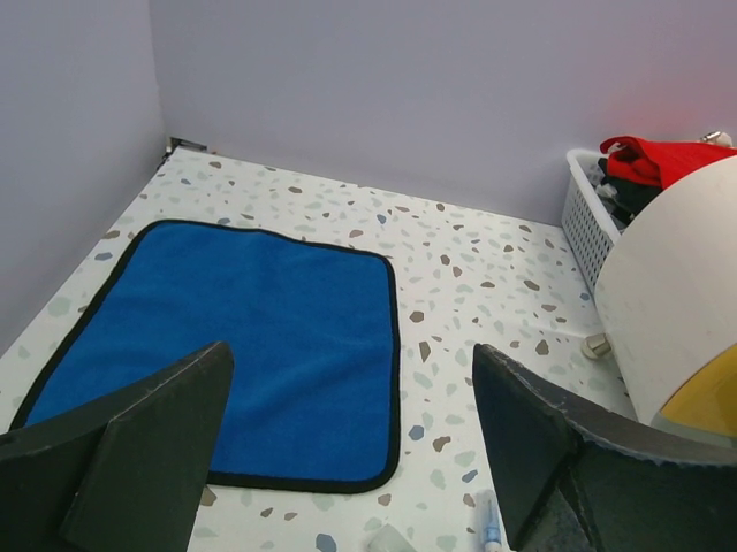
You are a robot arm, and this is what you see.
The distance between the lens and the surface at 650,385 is 33.5 cm.
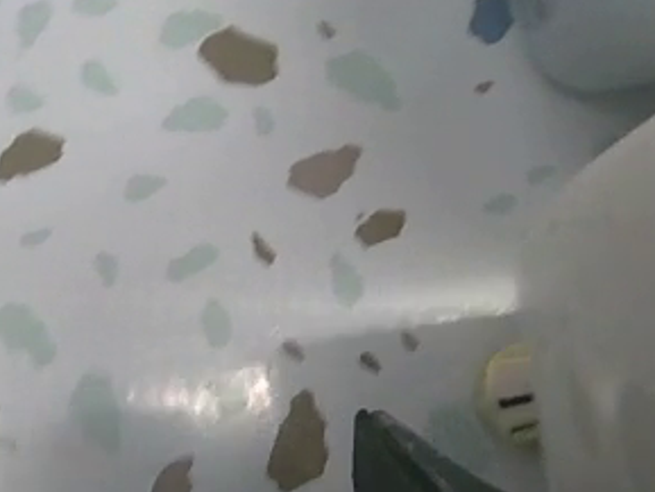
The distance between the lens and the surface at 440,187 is 24.0 cm.
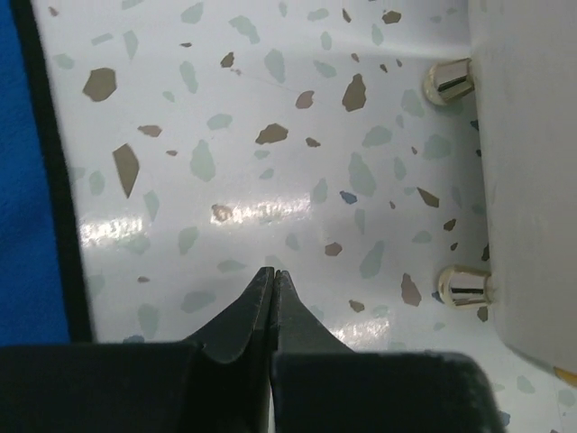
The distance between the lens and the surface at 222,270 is 18.5 cm.
